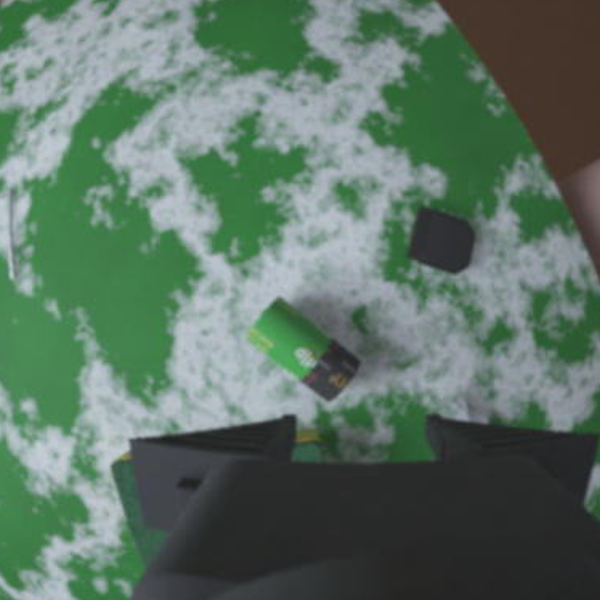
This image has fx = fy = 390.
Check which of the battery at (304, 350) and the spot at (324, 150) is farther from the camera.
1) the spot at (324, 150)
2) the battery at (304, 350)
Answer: 1
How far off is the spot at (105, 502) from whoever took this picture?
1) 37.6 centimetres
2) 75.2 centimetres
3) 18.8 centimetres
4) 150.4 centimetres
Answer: 3
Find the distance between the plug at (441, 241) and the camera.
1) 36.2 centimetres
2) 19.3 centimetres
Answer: 2
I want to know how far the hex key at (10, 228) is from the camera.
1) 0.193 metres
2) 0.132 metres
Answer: 1
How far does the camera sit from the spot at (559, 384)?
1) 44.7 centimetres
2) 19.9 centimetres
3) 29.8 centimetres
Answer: 2
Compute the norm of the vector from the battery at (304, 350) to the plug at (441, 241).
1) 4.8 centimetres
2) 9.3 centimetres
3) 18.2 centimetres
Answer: 2
